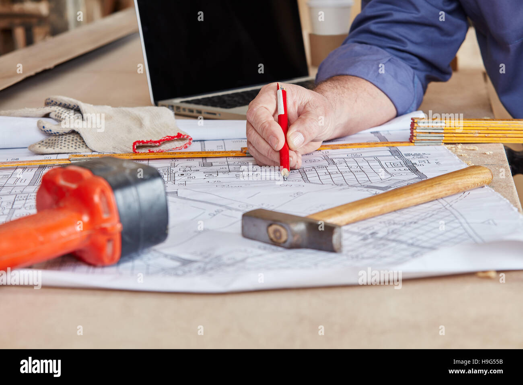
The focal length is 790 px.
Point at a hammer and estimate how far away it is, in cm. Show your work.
Location: (355, 212)
Opposite edges: (246, 237), (491, 176)
Size in pixels = √((491 - 246)² + (237 - 176)²) = 252 px
Physical size ≈ 27.9 cm
Distance = focal length × physical size / size in pixels = 790 × 27.9 / 252 = 87.5 cm
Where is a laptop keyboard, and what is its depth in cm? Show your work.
Location: (236, 97)
Opposite edges: (182, 101), (314, 85)
Size in pixels = √((314 - 182)² + (101 - 85)²) = 133 px
Physical size ≈ 24.3 cm
Distance = focal length × physical size / size in pixels = 790 × 24.3 / 133 = 144.3 cm
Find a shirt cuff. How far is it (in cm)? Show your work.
Location: (375, 73)
Opposite edges: (329, 53), (423, 93)
Size in pixels = √((423 - 329)² + (93 - 53)²) = 102 px
Physical size ≈ 17.3 cm
Distance = focal length × physical size / size in pixels = 790 × 17.3 / 102 = 134.0 cm
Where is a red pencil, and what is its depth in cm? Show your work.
Location: (284, 128)
Opposite edges: (278, 83), (285, 179)
Size in pixels = √((285 - 278)² + (179 - 83)²) = 96 px
Physical size ≈ 13.2 cm
Distance = focal length × physical size / size in pixels = 790 × 13.2 / 96 = 108.6 cm
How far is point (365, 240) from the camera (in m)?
0.86
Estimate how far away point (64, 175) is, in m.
0.81
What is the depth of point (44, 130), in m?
1.20
